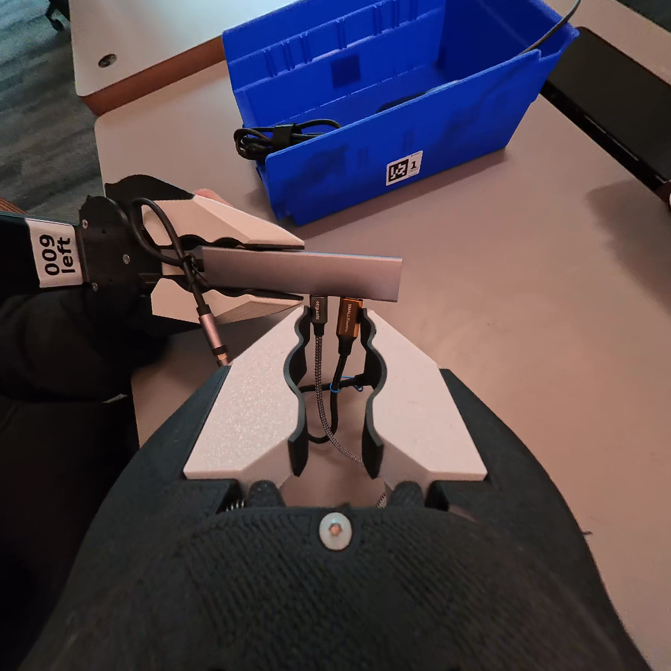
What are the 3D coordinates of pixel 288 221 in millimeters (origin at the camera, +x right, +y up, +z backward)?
(-58, 140, -346)

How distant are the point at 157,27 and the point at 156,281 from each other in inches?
24.65

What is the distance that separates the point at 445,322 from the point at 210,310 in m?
0.213

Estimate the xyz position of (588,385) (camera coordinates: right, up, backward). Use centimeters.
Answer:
(21.6, -4.3, -24.0)

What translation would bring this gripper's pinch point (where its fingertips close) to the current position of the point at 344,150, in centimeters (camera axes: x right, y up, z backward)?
(0.8, 15.6, -10.6)

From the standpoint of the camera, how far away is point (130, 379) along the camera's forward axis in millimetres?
310

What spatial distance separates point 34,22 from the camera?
2337 mm

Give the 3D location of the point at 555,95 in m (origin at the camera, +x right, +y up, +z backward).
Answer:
(0.278, 0.302, -0.355)

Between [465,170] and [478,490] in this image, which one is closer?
[478,490]

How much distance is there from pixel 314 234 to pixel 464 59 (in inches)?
11.32

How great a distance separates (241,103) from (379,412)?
43.1cm

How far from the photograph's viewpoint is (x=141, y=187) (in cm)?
16.2

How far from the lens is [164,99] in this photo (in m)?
0.462

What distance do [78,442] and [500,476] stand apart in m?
0.372

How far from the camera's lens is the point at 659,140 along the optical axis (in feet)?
0.998

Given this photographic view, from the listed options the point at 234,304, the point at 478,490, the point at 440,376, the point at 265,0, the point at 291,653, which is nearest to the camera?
the point at 291,653

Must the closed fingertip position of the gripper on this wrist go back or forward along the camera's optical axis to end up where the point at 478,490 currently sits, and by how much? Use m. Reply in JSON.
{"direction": "back", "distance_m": 0.093}

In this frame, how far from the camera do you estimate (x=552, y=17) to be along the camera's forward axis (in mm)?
243

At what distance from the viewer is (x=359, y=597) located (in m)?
0.042

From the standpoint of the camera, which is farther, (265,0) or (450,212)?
(265,0)

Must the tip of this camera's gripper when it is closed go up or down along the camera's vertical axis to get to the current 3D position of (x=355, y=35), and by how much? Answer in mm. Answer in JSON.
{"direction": "up", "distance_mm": 353}

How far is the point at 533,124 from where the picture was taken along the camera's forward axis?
337 millimetres

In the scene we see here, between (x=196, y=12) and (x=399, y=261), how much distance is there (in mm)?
696

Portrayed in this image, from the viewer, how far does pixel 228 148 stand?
1.321 ft

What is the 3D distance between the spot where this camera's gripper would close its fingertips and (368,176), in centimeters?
21.8

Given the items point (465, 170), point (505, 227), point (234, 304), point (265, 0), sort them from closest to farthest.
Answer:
point (234, 304)
point (505, 227)
point (465, 170)
point (265, 0)

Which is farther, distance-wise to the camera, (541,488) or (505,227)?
(505,227)
